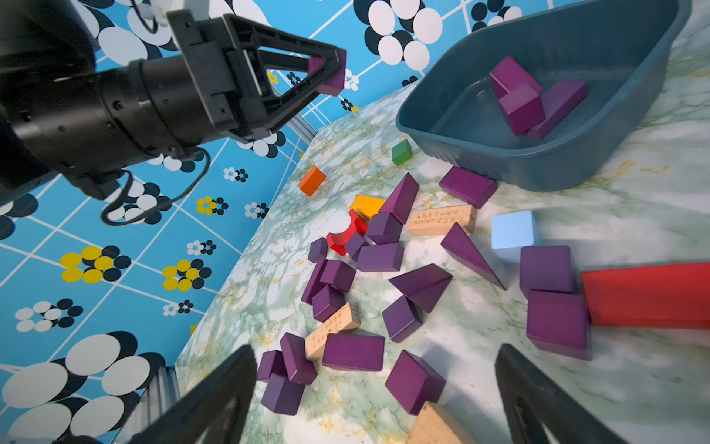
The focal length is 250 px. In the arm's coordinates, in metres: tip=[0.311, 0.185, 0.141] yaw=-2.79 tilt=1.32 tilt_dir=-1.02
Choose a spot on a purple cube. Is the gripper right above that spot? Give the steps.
Purple cube: at (415, 384)
Where the gripper would land: (485, 415)
Gap right in the image ≈ -0.036 m
Gap up in the image ≈ 0.016 m
Image right, in the arm's axes = (cos(yaw), sin(yaw)) = (cos(-2.79), sin(-2.79)) = (-0.939, -0.344)
Image up, in the arm's axes = (-sin(yaw), cos(yaw)) = (0.344, -0.939)
Move = gap right · image right + gap up · image up = -0.036 · (-0.939, -0.344) + 0.016 · (0.344, -0.939) = (0.039, -0.003) m
Goal = tip + move = (0.311, 0.185) + (0.039, -0.003) = (0.350, 0.182) m
Length of the move = √(0.039² + (-0.003)²) = 0.039 m
Lined up (within 0.02 m)? 0.039 ≥ 0.02, so no
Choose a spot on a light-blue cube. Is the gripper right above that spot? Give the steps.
Light-blue cube: at (514, 230)
Where the gripper would land: (485, 415)
Gap right in the image ≈ 0.066 m
Gap up in the image ≈ 0.101 m
Image right, in the arm's axes = (cos(yaw), sin(yaw)) = (cos(-2.79), sin(-2.79)) = (-0.939, -0.344)
Image up, in the arm's axes = (-sin(yaw), cos(yaw)) = (0.344, -0.939)
Move = gap right · image right + gap up · image up = 0.066 · (-0.939, -0.344) + 0.101 · (0.344, -0.939) = (-0.027, -0.118) m
Goal = tip + move = (0.311, 0.185) + (-0.027, -0.118) = (0.284, 0.067) m
Length of the move = √((-0.027)² + (-0.118)²) = 0.121 m
Lined up (within 0.02 m)? 0.121 ≥ 0.02, so no
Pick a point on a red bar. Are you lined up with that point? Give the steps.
Red bar: at (647, 296)
Where the gripper would land: (485, 415)
Gap right in the image ≈ 0.112 m
Gap up in the image ≈ 0.040 m
Image right, in the arm's axes = (cos(yaw), sin(yaw)) = (cos(-2.79), sin(-2.79)) = (-0.939, -0.344)
Image up, in the arm's axes = (-sin(yaw), cos(yaw)) = (0.344, -0.939)
Move = gap right · image right + gap up · image up = 0.112 · (-0.939, -0.344) + 0.040 · (0.344, -0.939) = (-0.091, -0.076) m
Goal = tip + move = (0.311, 0.185) + (-0.091, -0.076) = (0.220, 0.109) m
Length of the move = √((-0.091)² + (-0.076)²) = 0.119 m
Lined up (within 0.02 m)? 0.119 ≥ 0.02, so no
